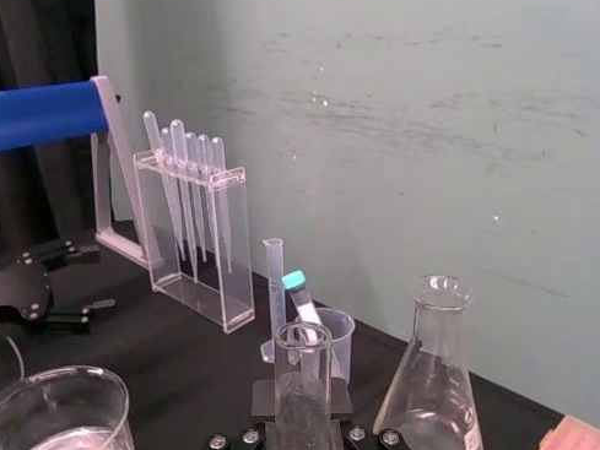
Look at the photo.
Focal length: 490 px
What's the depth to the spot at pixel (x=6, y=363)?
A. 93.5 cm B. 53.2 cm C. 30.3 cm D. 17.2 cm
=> B. 53.2 cm
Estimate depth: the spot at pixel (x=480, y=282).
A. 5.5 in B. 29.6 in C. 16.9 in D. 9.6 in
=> B. 29.6 in
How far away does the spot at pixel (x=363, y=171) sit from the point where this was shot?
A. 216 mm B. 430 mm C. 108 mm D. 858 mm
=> D. 858 mm
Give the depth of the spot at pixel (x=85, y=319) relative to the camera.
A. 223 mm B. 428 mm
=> B. 428 mm
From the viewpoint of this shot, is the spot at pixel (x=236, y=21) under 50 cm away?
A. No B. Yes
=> A. No
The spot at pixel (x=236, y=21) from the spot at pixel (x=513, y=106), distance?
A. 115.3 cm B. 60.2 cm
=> B. 60.2 cm
